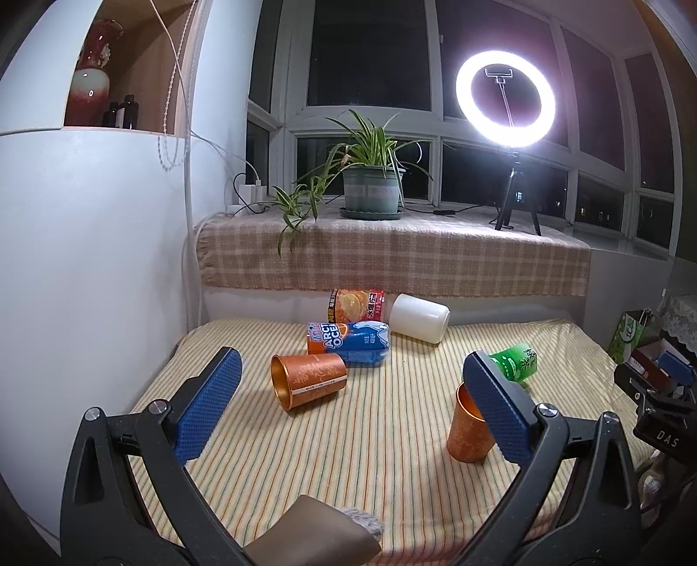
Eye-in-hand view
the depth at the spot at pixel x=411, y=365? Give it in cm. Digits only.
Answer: 39.9
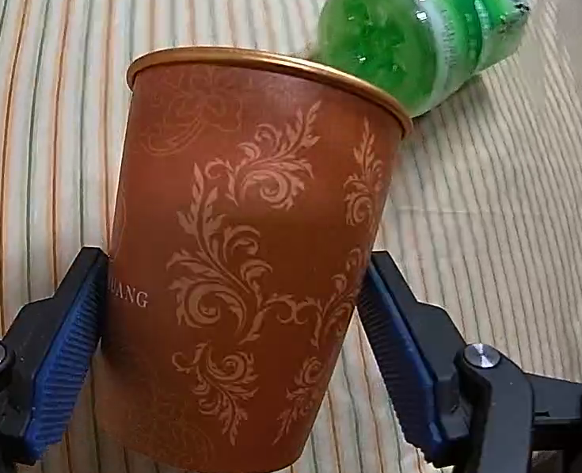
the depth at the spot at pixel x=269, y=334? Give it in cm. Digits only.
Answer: 9.0
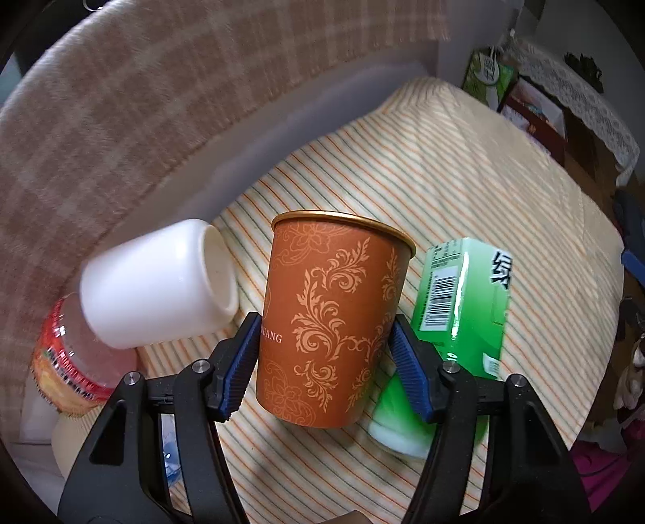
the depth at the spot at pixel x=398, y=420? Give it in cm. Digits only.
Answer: 8.9
